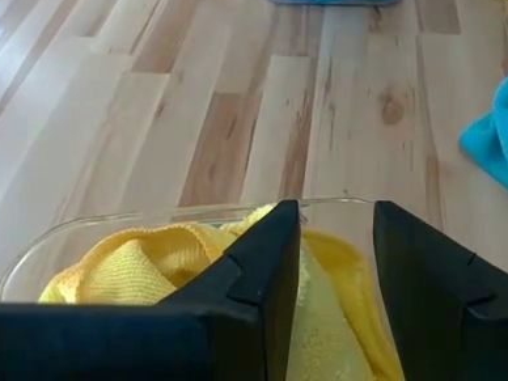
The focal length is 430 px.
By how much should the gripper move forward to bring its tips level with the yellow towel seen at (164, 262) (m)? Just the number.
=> 0.053
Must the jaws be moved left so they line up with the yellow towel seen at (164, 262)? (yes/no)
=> Yes.
